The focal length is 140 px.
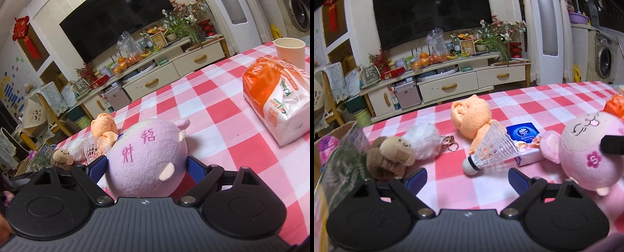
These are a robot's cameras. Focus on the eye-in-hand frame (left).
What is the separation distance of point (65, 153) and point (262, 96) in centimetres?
41.5

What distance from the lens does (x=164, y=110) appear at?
33.1 cm

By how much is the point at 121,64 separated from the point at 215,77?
1121 millimetres

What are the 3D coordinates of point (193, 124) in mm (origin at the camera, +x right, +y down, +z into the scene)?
(79, 5, 239)

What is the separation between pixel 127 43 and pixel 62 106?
1.092 meters

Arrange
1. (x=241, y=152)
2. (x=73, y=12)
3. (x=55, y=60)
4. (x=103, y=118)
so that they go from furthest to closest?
1. (x=55, y=60)
2. (x=73, y=12)
3. (x=103, y=118)
4. (x=241, y=152)

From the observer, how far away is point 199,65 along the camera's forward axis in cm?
122.5

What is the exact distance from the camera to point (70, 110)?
5.282ft

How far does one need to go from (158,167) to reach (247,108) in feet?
0.606

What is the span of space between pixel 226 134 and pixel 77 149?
0.331 meters

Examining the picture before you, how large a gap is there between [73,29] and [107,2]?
1.614 ft

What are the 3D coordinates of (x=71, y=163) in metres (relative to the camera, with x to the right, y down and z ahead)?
(-0.200, 0.107, 0.328)

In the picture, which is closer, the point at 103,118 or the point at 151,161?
the point at 151,161

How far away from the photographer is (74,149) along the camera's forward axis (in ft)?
1.077

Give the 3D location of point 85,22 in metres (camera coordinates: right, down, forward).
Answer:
(-0.685, -1.101, 1.186)

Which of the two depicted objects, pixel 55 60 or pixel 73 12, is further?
pixel 55 60

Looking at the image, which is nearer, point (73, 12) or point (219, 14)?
point (219, 14)

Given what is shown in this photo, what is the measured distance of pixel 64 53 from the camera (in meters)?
1.427

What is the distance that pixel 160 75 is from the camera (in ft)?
4.237

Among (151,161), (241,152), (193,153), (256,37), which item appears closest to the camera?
(151,161)

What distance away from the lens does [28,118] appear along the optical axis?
1.218m

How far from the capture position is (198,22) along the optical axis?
45.38 inches

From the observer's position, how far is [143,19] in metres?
1.199
